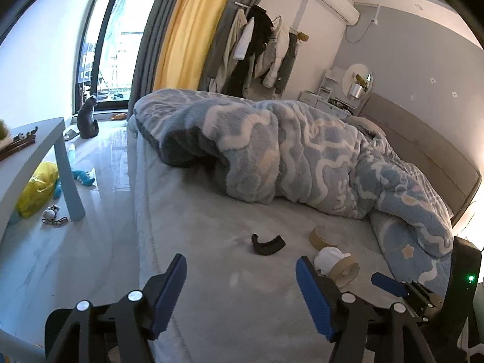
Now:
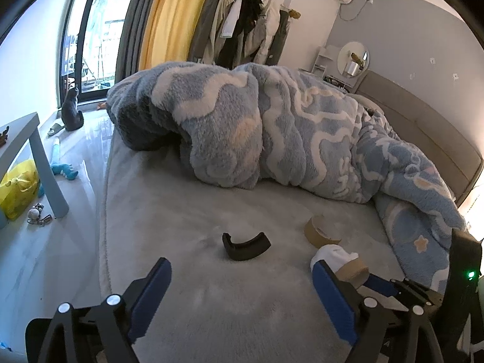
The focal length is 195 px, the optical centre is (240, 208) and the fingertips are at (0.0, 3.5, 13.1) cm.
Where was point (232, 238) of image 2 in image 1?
[259, 237]
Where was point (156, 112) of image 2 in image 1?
[204, 140]
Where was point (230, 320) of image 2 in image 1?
[258, 295]
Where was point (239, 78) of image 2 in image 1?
[265, 118]
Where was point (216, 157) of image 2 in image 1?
[246, 178]
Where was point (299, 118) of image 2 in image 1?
[307, 147]
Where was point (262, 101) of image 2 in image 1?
[280, 135]
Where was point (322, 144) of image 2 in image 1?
[325, 170]
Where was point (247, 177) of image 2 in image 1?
[266, 195]
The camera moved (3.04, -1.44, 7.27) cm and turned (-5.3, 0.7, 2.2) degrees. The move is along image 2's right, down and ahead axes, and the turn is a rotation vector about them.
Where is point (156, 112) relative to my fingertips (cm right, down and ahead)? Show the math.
Same point in image 1: (204, 140)
Lens distortion: too large to triangulate
Estimated depth ≈ 17.0 cm
Right of the camera ≈ -8.7 cm
Down from the camera ≈ -9.9 cm
From the fingertips = (right, down, depth) - fingertips = (-8.7, -9.9, 17.0) - (0.0, 3.5, 13.1) = (-8.7, -13.4, 3.9) cm
Would closing now pinch that exact spot? no
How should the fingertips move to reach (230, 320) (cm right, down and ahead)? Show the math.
Same point in image 1: (258, 295)
Lens distortion: too large to triangulate
Estimated depth ≈ 14.6 cm
Right of the camera ≈ -0.8 cm
Down from the camera ≈ 9.6 cm
From the fingertips = (right, down, depth) - fingertips = (-0.8, 9.6, 14.6) - (0.0, 3.5, 13.1) = (-0.8, 6.1, 1.5) cm
Would closing now pinch that exact spot? no
